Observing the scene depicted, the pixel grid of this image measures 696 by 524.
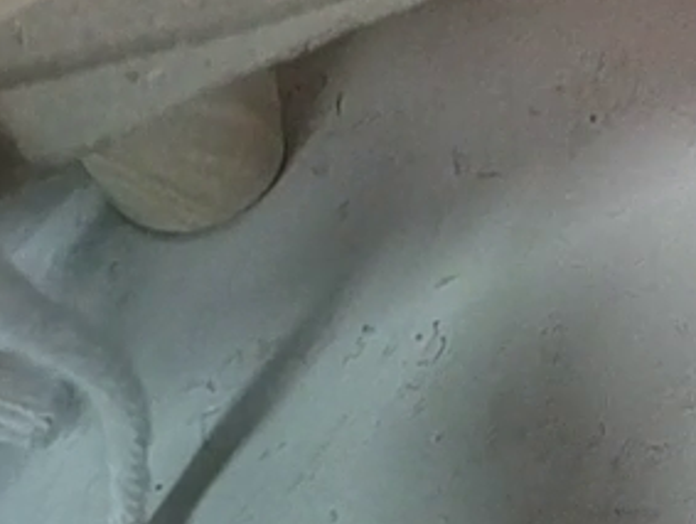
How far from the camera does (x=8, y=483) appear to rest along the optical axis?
13.3cm

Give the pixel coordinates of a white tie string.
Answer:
(114, 463)

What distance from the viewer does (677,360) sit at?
133mm

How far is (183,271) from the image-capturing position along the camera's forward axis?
0.499 feet

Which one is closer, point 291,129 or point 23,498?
point 23,498

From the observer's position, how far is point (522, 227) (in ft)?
0.490

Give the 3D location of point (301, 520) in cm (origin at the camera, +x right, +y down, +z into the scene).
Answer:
(-0.7, 3.9, 12.5)

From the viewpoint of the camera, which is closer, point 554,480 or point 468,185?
point 554,480

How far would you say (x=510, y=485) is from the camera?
0.125 m

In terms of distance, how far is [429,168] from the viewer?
0.159 metres

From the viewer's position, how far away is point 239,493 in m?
0.128

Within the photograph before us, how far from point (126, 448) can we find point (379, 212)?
6.1 cm

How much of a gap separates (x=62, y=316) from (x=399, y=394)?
6.3cm

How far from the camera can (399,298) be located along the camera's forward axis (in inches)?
5.67

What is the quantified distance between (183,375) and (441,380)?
0.043 meters

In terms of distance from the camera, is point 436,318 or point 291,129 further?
point 291,129

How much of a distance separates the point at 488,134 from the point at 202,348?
0.223 feet

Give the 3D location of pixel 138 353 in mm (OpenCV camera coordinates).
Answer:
(-36, 16, 143)
